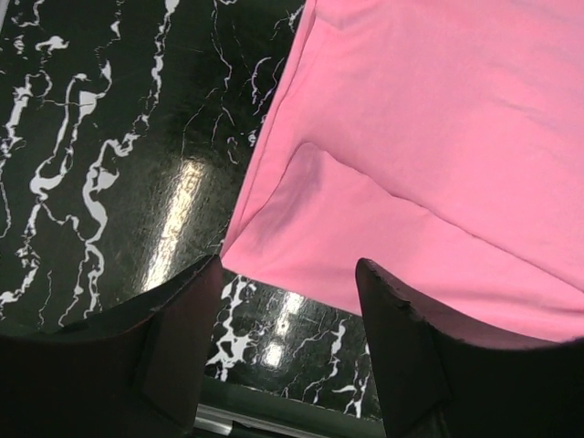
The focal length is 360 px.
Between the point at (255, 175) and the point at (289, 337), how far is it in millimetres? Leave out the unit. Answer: 151
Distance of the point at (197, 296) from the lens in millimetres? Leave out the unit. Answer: 116
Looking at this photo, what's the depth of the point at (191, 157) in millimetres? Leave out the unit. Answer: 298
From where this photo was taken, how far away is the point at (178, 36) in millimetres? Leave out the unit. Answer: 283
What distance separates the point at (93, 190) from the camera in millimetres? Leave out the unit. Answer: 292
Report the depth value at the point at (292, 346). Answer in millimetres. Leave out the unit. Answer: 331
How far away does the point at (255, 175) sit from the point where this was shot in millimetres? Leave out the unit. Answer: 305
